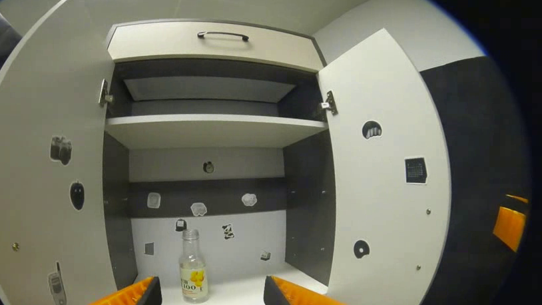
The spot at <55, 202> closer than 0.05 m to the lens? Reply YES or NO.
NO

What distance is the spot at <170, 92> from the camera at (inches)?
It's 21.9 in away.

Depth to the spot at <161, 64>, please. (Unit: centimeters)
Roughly 38.6 cm from the viewpoint.

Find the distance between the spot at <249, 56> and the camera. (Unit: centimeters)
Close to 43.4 cm.

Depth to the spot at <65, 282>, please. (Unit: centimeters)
It's 9.7 cm away.

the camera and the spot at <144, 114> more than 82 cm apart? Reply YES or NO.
NO

